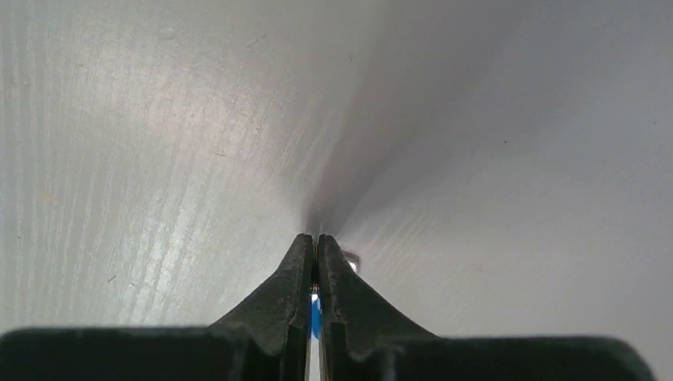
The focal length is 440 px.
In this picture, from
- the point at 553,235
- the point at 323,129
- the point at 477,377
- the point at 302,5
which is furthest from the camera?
the point at 553,235

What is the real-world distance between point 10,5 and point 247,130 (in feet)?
0.225

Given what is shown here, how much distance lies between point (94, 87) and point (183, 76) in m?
0.027

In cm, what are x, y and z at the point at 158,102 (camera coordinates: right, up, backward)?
(-5.2, 2.6, -12.6)

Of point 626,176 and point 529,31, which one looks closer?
point 529,31

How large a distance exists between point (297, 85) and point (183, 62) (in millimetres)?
32

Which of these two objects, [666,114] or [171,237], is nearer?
[666,114]

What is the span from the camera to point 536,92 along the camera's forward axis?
12.3cm

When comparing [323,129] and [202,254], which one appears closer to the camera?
[323,129]

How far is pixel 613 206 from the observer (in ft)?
0.477

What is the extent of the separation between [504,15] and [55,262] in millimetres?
175

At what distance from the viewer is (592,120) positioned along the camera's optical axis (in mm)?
128

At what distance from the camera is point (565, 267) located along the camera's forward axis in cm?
16.2

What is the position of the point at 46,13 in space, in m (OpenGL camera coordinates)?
(-0.076, 0.046, -0.112)

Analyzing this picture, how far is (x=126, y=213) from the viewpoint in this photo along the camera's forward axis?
0.151 metres

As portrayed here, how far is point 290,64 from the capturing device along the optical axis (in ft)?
0.392

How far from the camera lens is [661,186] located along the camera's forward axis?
0.462 ft

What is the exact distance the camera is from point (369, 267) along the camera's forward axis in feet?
0.536

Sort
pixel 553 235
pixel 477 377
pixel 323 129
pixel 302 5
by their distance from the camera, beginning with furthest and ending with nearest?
pixel 553 235, pixel 323 129, pixel 302 5, pixel 477 377

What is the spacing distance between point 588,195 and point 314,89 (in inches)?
3.67

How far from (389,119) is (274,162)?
0.038 meters

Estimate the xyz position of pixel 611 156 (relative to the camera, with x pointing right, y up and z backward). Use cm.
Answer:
(8.2, 1.0, -13.4)

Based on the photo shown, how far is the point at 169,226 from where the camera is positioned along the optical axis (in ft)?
0.504
